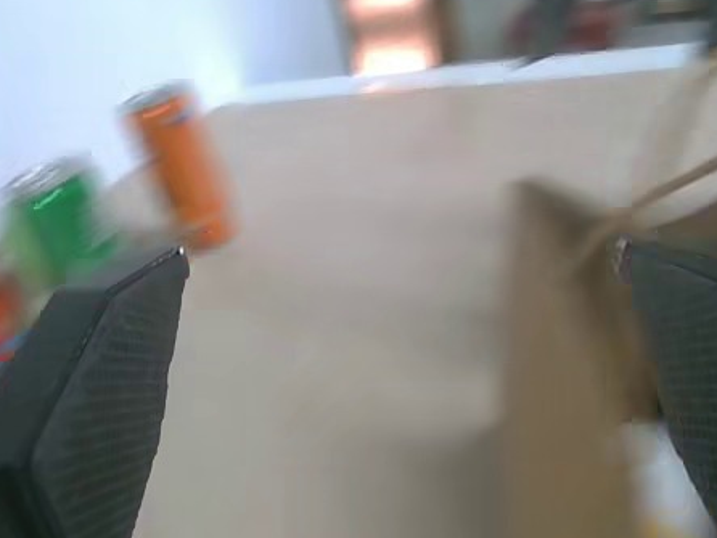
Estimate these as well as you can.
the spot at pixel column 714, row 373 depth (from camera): 3.1 in.
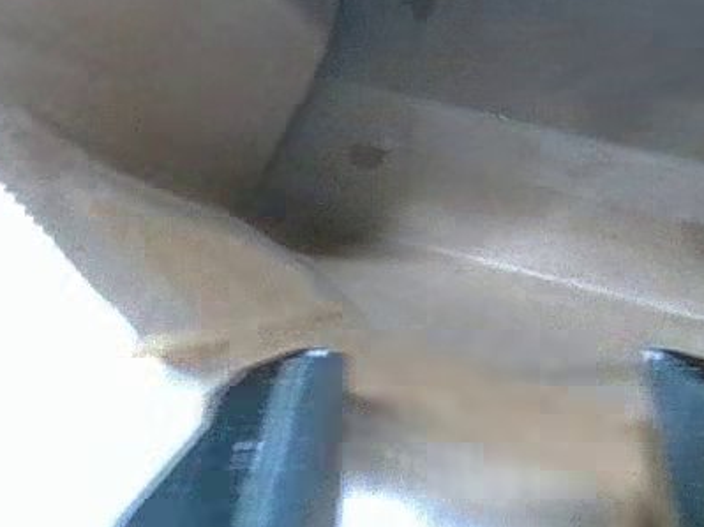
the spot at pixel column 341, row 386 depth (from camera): 3.9 in.
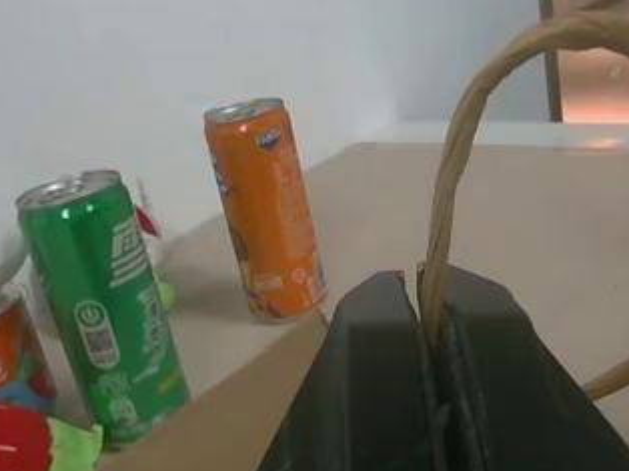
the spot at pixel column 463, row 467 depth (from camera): 2.5 in.
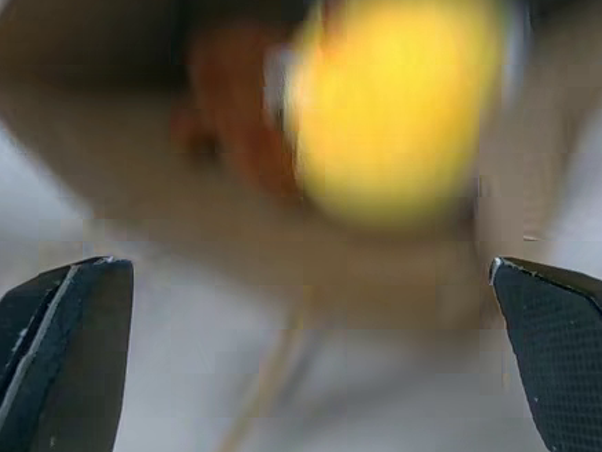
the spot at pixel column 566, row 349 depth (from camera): 3.2 in.
